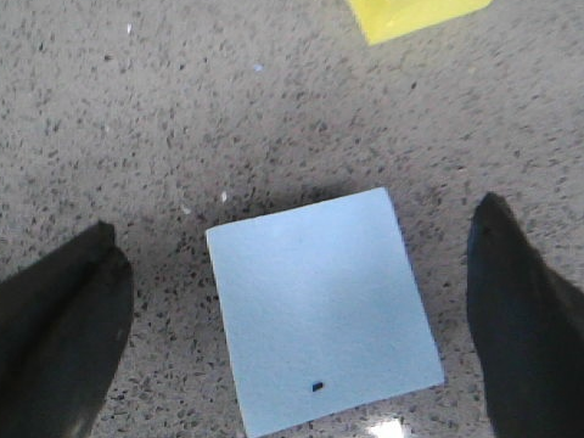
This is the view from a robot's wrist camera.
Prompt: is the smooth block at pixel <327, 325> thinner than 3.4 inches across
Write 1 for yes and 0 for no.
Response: 1

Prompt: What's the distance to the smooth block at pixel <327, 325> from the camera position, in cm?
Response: Roughly 17.3 centimeters from the viewpoint.

